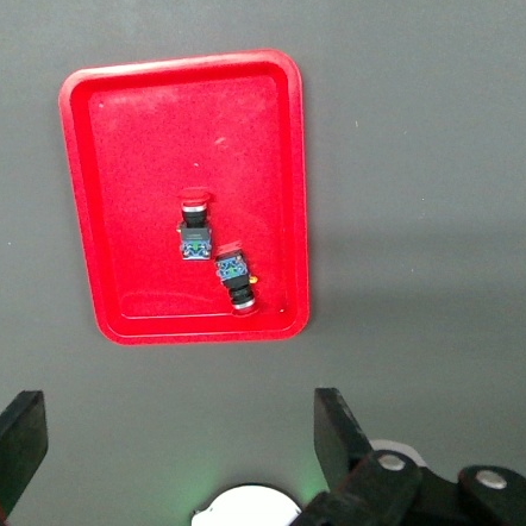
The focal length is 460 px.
Does the hand have to go higher or lower in its camera image to point at the red tray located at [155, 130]?
up
Q: lateral offset of the red tray from the end effector's fingertips.
55 mm to the left
Project the fingertip-to-red tray vector onto the approach axis: how long is it?
~386 mm
